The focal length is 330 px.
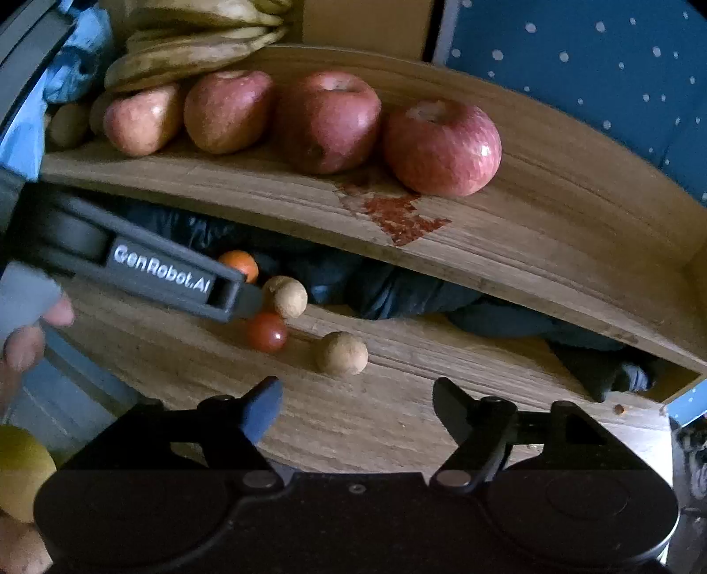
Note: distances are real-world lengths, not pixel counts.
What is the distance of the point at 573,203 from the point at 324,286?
7.62 inches

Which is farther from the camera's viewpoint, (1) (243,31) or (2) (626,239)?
(2) (626,239)

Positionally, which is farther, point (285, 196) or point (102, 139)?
point (102, 139)

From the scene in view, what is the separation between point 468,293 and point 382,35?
0.18 meters

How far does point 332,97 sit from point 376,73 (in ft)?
0.18

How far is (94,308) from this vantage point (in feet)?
0.64

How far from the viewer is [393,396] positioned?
0.614 ft

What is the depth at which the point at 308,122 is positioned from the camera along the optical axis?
15.8 centimetres

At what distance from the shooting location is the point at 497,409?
8.7 centimetres

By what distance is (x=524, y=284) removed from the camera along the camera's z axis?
0.526 ft

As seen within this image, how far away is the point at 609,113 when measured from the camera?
15.2cm

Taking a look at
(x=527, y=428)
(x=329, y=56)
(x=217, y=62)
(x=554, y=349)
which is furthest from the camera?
(x=554, y=349)

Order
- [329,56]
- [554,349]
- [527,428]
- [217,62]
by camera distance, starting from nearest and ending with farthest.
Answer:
[527,428], [217,62], [329,56], [554,349]

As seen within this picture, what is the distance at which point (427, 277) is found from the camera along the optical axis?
186 mm

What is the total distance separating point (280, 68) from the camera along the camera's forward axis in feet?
0.62

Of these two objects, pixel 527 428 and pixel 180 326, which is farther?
pixel 180 326

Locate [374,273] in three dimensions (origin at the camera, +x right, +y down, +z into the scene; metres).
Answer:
(0.010, -0.019, 0.197)

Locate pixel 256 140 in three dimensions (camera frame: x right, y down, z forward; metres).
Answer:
(-0.068, -0.110, 0.195)

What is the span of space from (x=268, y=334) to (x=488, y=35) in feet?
0.78

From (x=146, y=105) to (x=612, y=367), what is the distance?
37.6cm

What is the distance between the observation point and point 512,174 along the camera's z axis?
0.666ft

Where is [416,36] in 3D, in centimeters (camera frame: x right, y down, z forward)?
(3.9, -17.8, 16.3)

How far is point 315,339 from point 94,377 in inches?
5.79
